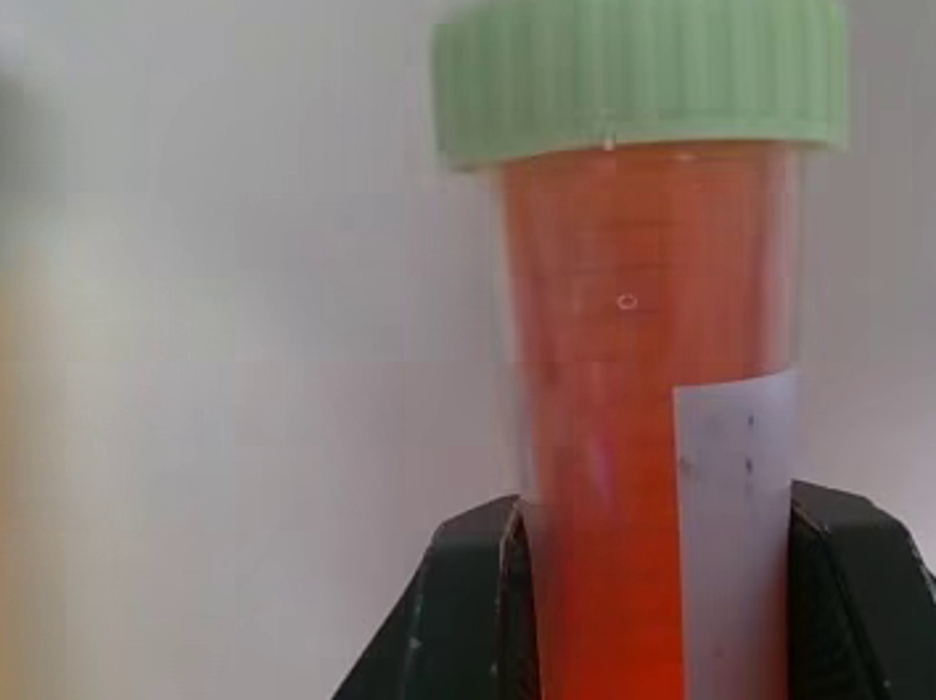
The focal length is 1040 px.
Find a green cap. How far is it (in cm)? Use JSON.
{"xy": [612, 54], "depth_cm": 7.2}
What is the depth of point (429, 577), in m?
0.08
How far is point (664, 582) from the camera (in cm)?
8.3
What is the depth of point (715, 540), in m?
0.08
